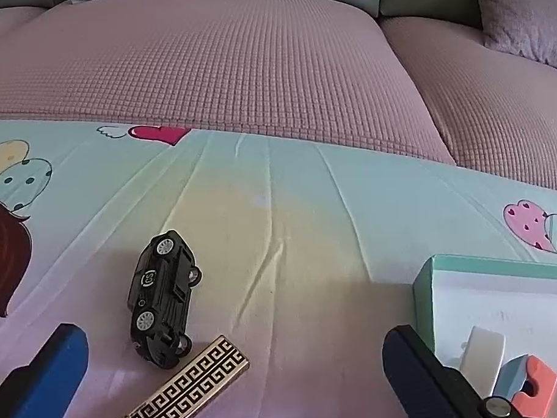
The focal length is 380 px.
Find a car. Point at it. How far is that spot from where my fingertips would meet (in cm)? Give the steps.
Where the fingertips would meet: at (232, 322), depth ~ 13.1 cm
Car: at (165, 277), depth ~ 19.1 cm
Ahead = object depth - fingertip depth = 19.1 - 13.1 = 6.0 cm
Right of the fingertips ~ -3.5 cm
Down from the fingertips ~ -0.8 cm
Total distance = sqrt(ahead**2 + right**2 + down**2) = sqrt(6.0**2 + (-3.5)**2 + (-0.8)**2) = 7.0 cm
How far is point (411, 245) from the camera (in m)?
0.238
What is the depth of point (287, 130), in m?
0.348
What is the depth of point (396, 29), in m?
0.656
